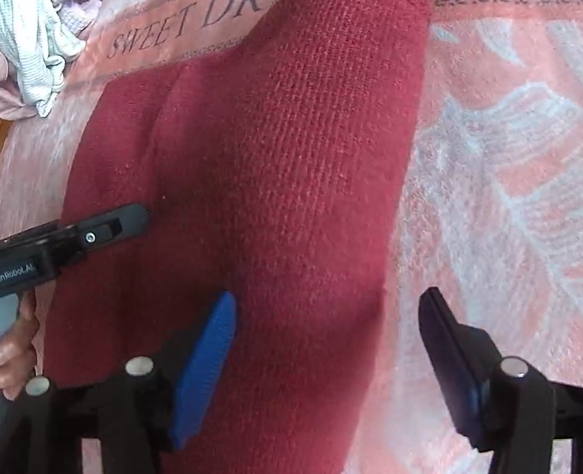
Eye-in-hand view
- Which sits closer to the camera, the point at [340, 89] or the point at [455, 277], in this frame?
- The point at [340, 89].
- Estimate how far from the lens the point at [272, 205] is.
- 13.0 cm.
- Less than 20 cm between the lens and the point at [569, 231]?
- Yes.
